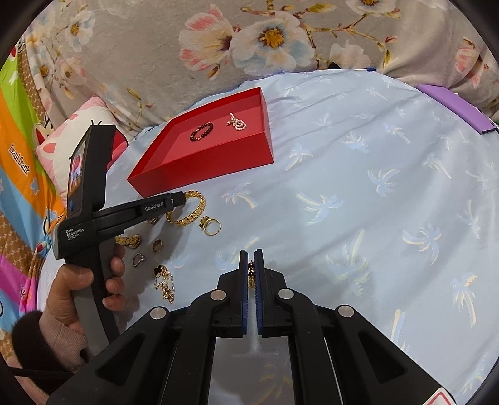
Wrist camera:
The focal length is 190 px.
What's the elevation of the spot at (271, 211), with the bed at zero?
0.000 m
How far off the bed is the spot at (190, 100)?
0.054 m
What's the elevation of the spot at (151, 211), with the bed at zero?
0.069 m
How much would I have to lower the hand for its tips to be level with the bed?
0.036 m
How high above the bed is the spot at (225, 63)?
0.129 m
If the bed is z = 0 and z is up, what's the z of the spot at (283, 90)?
0.029 m
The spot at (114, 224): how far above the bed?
0.089 m
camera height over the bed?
0.151 m
